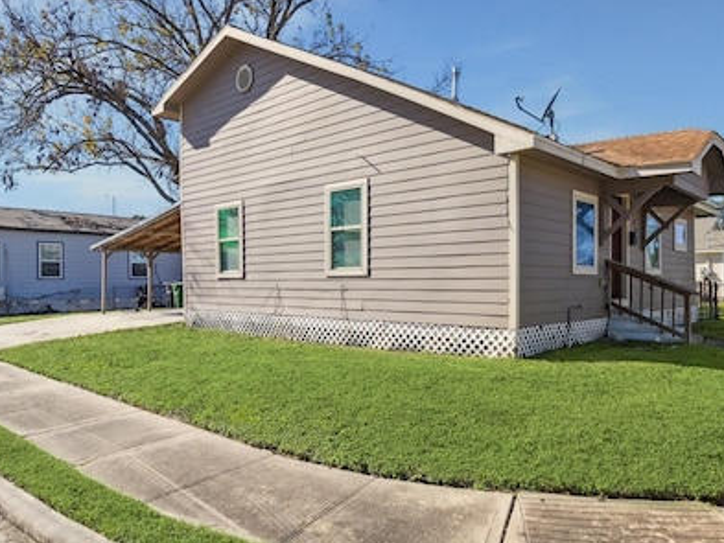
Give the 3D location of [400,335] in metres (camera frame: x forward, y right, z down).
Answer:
(9.04, 0.63, 1.04)

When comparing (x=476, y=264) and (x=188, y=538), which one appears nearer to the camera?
(x=188, y=538)

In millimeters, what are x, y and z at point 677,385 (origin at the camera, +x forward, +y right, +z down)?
(6247, 3566, 1294)

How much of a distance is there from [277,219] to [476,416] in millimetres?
6757

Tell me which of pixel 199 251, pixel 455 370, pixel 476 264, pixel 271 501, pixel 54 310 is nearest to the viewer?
pixel 271 501

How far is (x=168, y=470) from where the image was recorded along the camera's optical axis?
4.66 metres

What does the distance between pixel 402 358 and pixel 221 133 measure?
7.03 m

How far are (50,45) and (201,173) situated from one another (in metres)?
11.4

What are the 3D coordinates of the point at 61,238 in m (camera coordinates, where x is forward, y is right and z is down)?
(23.17, -12.08, -1.31)

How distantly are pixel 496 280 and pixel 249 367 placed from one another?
12.1ft

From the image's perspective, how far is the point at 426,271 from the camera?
8767 millimetres

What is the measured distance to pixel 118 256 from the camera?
24.1 metres

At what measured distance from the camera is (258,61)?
11476 millimetres

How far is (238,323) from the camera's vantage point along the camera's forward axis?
1188 cm

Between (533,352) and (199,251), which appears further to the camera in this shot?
(199,251)

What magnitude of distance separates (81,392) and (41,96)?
16.6m

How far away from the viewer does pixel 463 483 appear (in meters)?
4.20

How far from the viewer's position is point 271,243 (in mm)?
11131

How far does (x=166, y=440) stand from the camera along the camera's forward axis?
17.9ft

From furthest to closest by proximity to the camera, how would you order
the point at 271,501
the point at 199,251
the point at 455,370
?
1. the point at 199,251
2. the point at 455,370
3. the point at 271,501

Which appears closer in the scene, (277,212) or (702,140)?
(702,140)

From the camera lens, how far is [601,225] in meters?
10.2

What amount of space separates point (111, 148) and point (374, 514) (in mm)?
21486
